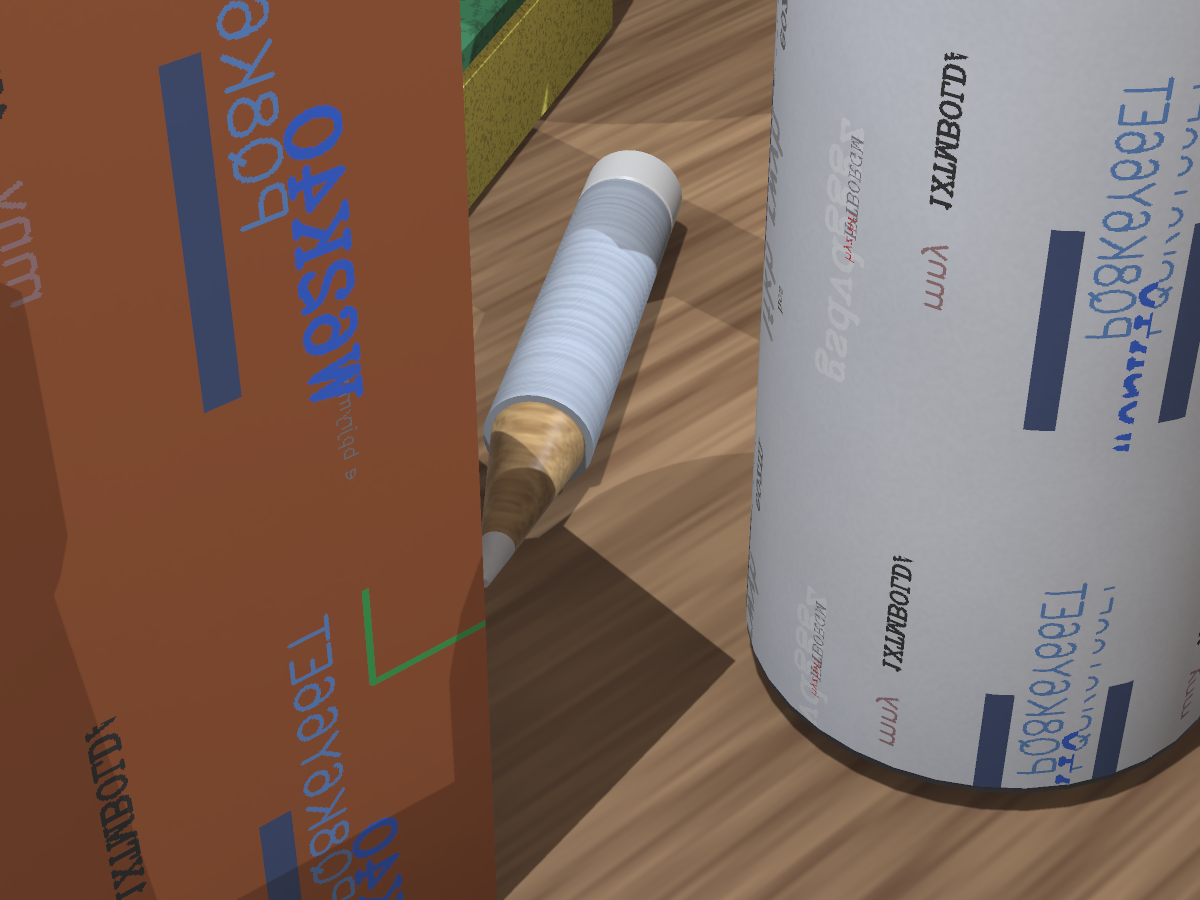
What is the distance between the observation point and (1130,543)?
0.885 ft

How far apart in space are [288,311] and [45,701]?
4.4cm

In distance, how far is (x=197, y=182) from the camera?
19.9 centimetres

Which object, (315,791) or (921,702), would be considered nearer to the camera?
(315,791)

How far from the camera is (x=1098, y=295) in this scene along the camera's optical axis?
0.246 m

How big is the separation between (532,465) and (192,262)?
0.441 ft

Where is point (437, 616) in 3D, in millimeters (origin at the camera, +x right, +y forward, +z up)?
(-18, 249, -18)

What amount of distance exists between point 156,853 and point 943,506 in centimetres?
9.9

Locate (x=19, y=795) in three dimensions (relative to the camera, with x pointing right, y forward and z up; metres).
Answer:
(-0.056, 0.220, -0.034)

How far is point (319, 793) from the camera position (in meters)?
0.250

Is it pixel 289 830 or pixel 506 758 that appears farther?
pixel 506 758

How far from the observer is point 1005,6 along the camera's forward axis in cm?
22.8

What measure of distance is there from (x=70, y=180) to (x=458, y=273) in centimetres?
4.7

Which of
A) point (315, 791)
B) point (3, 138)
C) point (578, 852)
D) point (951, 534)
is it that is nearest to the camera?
point (3, 138)

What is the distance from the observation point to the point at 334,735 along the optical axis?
247 millimetres

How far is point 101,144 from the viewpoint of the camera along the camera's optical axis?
0.190m

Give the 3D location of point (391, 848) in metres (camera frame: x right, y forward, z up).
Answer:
(-0.024, 0.263, -0.046)

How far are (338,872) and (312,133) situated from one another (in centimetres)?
9.4

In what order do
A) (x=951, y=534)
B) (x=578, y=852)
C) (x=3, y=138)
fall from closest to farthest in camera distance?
1. (x=3, y=138)
2. (x=951, y=534)
3. (x=578, y=852)

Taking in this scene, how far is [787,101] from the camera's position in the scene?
0.854 ft

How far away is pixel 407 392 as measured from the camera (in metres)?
0.229

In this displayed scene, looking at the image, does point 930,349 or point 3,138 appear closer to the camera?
point 3,138

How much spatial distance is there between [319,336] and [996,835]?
0.125m
